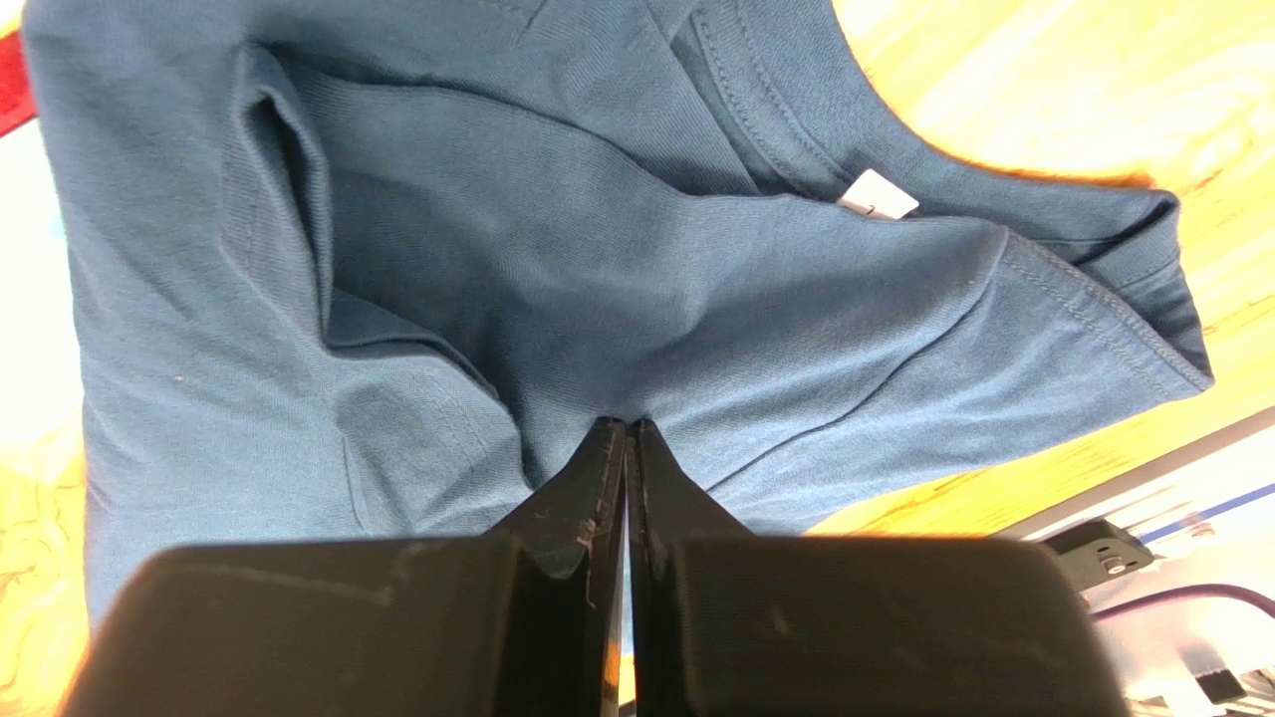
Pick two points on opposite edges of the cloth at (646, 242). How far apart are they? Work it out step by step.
Real size ≈ 25.7 cm
Edges: (75, 308), (1112, 189)
Size in the image = √((1112 − 75)² + (308 − 189)²) = 1044 px
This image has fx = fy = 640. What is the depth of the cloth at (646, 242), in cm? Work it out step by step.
Distance from the camera = focal length × real size / size in the image = 640 × 25.7 / 1044 = 15.8 cm
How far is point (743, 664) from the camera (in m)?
0.031
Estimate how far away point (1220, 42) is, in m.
0.137
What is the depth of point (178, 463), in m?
0.191
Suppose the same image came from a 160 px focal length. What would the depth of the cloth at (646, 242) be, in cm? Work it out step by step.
Distance from the camera = focal length × real size / size in the image = 160 × 25.7 / 1044 = 3.9 cm
